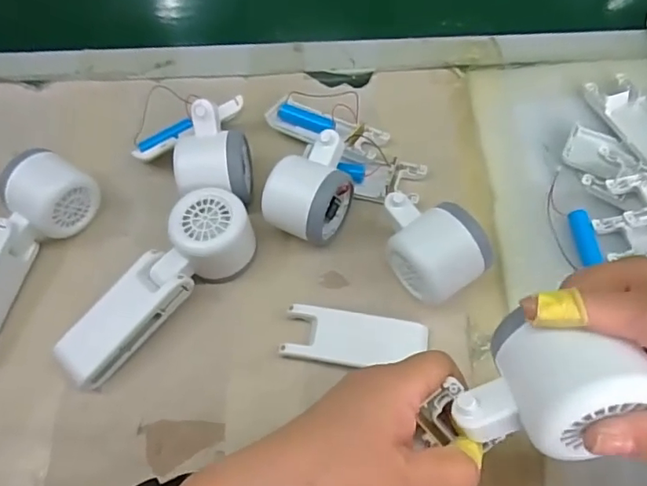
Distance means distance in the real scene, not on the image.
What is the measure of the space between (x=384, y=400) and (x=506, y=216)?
236 mm

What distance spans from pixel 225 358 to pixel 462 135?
0.271m

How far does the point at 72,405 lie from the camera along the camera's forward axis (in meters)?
0.379

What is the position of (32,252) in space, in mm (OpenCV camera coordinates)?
(-229, 8, 423)

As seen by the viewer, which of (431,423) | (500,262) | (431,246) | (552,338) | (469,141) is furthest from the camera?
(469,141)

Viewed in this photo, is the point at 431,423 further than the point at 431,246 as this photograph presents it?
No

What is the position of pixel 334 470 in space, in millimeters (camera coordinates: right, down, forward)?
(4, 94, 222)

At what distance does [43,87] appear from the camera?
49.8 cm

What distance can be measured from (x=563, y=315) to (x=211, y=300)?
27.0cm

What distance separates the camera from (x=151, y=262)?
1.281ft

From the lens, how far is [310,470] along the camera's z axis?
22.2 cm

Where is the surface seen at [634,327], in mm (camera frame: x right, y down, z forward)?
(123, 33, 212)

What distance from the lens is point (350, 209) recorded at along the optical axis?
17.09 inches

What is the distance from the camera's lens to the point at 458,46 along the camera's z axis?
50.8 centimetres

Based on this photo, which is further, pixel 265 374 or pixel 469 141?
pixel 469 141

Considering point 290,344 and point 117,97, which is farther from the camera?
point 117,97

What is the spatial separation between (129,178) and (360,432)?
32.8 centimetres

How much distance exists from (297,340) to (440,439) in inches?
6.12

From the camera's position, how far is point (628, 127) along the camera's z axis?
1.435 ft

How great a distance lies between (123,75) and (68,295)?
0.693 feet

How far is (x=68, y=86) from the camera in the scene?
49.7 cm

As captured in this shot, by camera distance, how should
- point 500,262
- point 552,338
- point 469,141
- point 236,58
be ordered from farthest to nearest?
point 236,58, point 469,141, point 500,262, point 552,338

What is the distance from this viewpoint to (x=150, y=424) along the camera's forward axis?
14.64 inches
